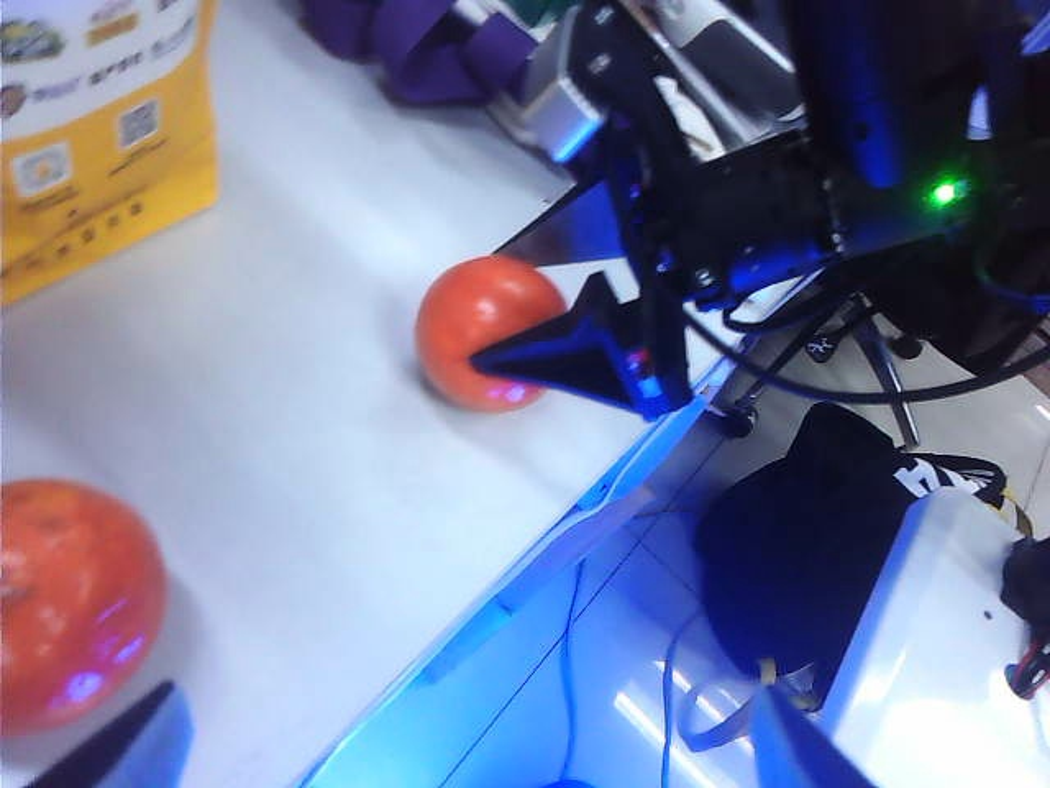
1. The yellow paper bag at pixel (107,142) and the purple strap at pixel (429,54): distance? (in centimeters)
Around 24.6 cm.
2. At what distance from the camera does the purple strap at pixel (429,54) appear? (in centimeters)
Roughly 47.6 cm.
